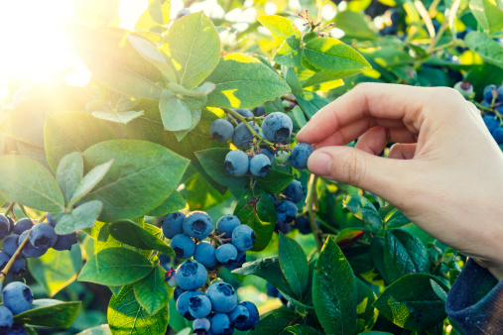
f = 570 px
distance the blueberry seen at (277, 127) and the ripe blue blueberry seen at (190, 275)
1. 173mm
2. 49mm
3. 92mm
3. 92mm
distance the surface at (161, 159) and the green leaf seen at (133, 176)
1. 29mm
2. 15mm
2. 15mm
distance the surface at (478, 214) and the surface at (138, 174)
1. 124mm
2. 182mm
2. 182mm
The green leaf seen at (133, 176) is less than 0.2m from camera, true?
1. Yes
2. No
2. No
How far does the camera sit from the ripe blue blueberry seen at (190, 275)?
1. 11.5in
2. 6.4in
1. 11.5in
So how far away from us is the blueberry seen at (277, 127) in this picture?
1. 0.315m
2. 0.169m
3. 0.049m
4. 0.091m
1. 0.315m
